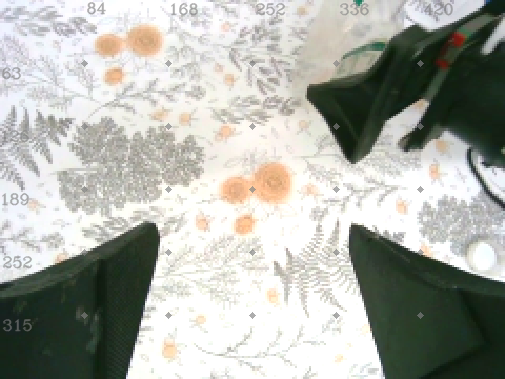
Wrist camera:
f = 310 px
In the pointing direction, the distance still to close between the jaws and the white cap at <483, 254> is 3.7 inches.
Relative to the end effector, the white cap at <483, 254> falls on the right.
